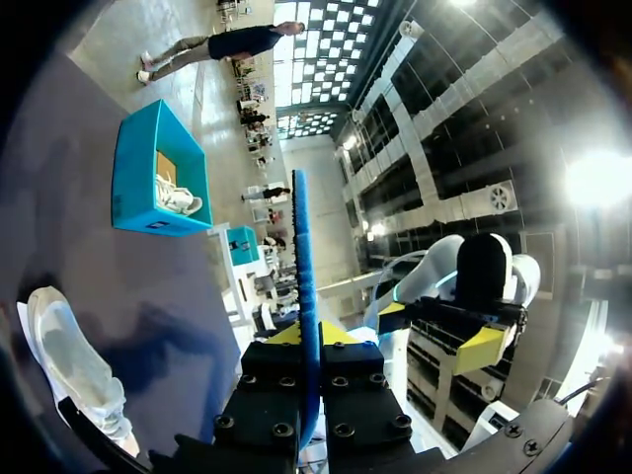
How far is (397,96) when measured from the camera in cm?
559.1

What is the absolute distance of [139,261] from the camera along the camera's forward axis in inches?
15.17

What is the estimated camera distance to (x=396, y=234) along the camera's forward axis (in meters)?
7.619

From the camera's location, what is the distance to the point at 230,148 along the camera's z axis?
5446 millimetres

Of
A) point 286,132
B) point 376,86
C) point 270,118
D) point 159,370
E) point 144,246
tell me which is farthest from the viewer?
point 286,132

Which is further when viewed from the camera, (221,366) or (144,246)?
(221,366)

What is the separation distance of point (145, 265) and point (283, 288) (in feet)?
19.515

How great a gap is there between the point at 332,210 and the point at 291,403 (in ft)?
28.850

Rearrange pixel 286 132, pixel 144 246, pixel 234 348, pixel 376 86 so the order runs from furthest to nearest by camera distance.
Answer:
pixel 286 132 → pixel 376 86 → pixel 234 348 → pixel 144 246

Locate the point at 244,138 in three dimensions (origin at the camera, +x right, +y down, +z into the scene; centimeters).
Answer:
(-300.6, -444.7, 787.7)

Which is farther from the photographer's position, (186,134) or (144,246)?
(186,134)

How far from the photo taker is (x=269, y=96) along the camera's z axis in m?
6.974

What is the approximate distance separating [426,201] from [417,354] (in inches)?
221.27

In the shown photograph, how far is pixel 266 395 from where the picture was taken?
0.069m

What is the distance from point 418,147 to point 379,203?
10.078 ft

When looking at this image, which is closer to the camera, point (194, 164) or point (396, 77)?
point (194, 164)

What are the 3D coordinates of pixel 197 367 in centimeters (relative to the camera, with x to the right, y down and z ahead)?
(-37.4, 40.2, 50.0)

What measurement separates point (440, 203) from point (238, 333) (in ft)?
20.168

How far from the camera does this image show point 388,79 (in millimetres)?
5594

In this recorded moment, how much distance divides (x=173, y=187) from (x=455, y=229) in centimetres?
664.9

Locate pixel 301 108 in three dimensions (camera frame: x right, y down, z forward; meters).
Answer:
(-0.578, -6.212, 8.270)

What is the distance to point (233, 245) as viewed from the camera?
149.8cm

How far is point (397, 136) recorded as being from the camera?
20.533 ft
